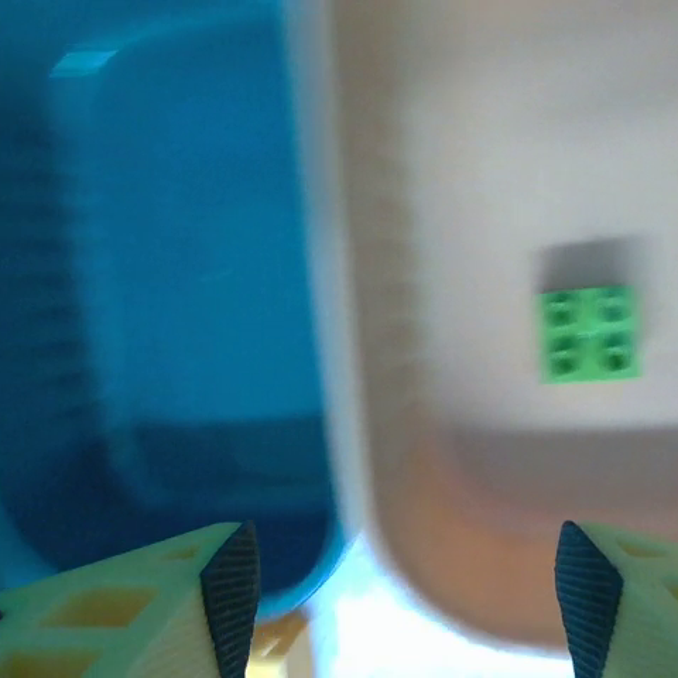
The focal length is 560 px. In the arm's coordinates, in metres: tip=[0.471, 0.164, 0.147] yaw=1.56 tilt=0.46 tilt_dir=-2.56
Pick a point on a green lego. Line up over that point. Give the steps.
Green lego: pixel (589, 325)
Going straight down, the gripper lands at: (493, 407)
Gap right in the image ~ 0.035 m
Gap up in the image ~ 0.032 m
Image right, in the arm's axes = (cos(yaw), sin(yaw)) = (cos(1.56), sin(1.56)) = (0.011, 1.000)
Image up, in the arm's axes = (-sin(yaw), cos(yaw)) = (-1.000, 0.011)
Move = gap right * image right + gap up * image up = 0.035 * (0.011, 1.000) + 0.032 * (-1.000, 0.011) = (-0.032, 0.035) m
Goal = tip + move = (0.471, 0.164) + (-0.032, 0.035) = (0.439, 0.199) m
Length of the move = sqrt((-0.032)**2 + 0.035**2) = 0.047 m
Lined up already (within 0.02 m)? 0.047 >= 0.02, so no
